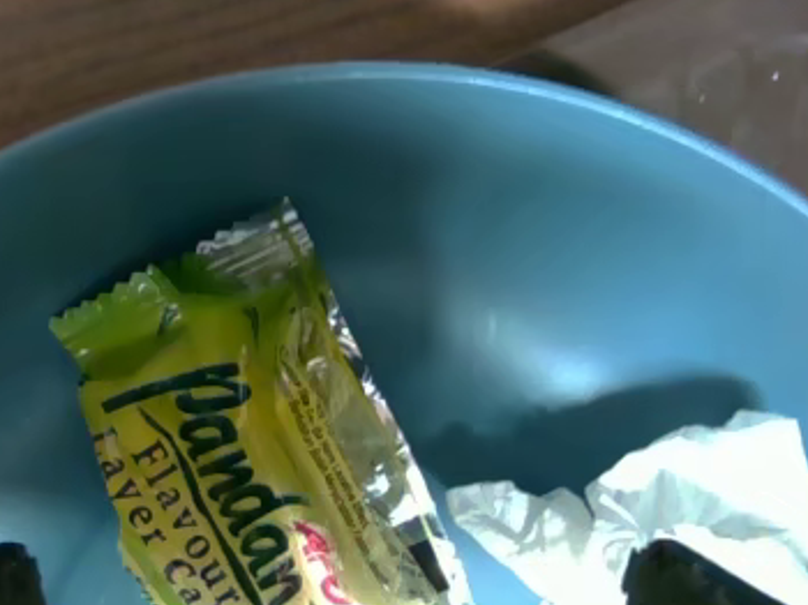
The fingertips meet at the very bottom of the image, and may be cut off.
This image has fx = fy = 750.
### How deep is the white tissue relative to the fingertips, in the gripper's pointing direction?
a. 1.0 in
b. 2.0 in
a

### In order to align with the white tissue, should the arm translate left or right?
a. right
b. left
a

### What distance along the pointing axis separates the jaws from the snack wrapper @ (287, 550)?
0.6 in

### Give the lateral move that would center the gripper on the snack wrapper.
left by 0.2 in

